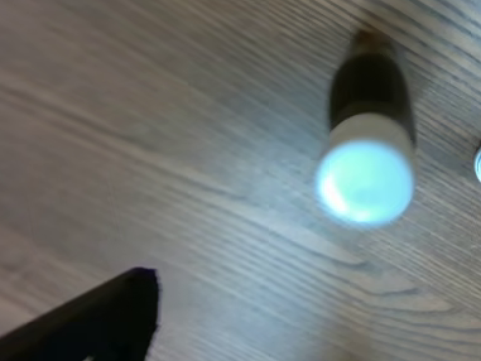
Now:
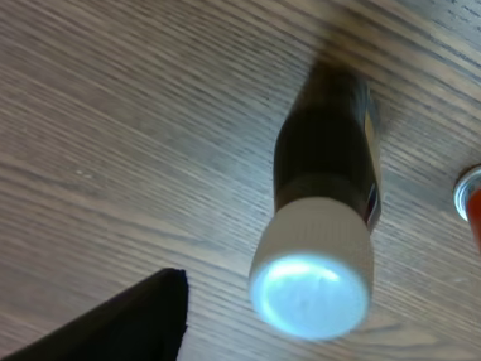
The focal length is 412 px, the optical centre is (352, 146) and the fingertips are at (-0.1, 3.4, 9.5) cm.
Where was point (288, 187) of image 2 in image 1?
[343, 110]
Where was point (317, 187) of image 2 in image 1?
[372, 105]
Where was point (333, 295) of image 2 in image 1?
[384, 178]
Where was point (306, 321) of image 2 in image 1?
[360, 199]
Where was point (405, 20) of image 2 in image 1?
out of view
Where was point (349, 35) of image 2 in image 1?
[389, 9]
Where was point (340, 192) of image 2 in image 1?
[386, 110]
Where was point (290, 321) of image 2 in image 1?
[348, 199]
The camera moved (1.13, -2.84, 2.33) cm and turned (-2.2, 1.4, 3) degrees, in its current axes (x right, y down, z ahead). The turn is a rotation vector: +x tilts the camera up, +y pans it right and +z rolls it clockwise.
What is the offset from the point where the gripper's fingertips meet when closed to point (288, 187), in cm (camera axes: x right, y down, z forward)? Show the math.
Match in image 1: (343, 110)
Lens distortion: small
Corrected for the turn = (343, 110) rotated by (2.2, -1.4, -3) degrees = (331, 95)
Disparity in y = 95 - 187 = -92 px
Pixels from centre = 95 - 146 = -51 px
Depth = (focal length * move down - pixels from centre * move ahead) / disparity = (412 * (-2.84) - (-51) * 2.33) / (-92) = (-1170.08 - (-118.83)) / (-92) = -1051.25 / (-92) = 11.4 cm
Right of the camera = (x - centre x) * depth / focal length = (288 - 352) * 11.4 / 412 = -1.8 cm
Down from the camera = (y - centre y) * depth / focal length = (187 - 146) * 11.4 / 412 = 1.1 cm
From the fingertips = (right, down, depth) - fingertips = (-1.8, 1.1, 11.4) - (-0.1, 3.4, 9.5) = (-1.7, -2.3, 1.9) cm
Between the fingers? no
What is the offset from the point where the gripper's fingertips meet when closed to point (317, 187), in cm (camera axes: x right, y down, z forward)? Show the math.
Match in image 1: (372, 105)
Lens distortion: small
Corrected for the turn = (372, 105) rotated by (2.2, -1.4, -3) degrees = (359, 88)
Disparity in y = 88 - 187 = -99 px
Pixels from centre = 88 - 146 = -58 px
Depth = (focal length * move down - pixels from centre * move ahead) / disparity = (412 * (-2.84) - (-58) * 2.33) / (-99) = (-1170.08 - (-135.14)) / (-99) = -1034.94 / (-99) = 10.5 cm
Right of the camera = (x - centre x) * depth / focal length = (317 - 352) * 10.5 / 412 = -0.9 cm
Down from the camera = (y - centre y) * depth / focal length = (187 - 146) * 10.5 / 412 = 1.0 cm
From the fingertips = (right, down, depth) - fingertips = (-0.9, 1.0, 10.5) - (-0.1, 3.4, 9.5) = (-0.8, -2.4, 1.0) cm
Between the fingers? no
